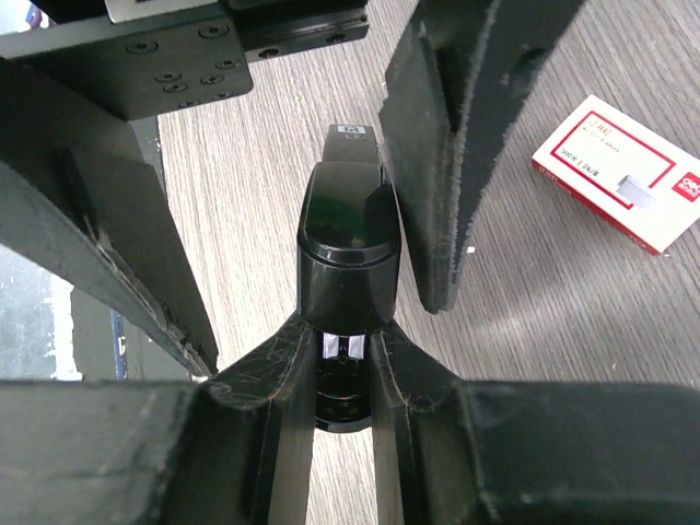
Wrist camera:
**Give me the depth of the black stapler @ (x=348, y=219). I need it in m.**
0.111 m

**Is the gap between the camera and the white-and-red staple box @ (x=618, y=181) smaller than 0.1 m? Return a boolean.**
false

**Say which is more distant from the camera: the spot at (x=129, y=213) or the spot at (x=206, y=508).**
the spot at (x=129, y=213)

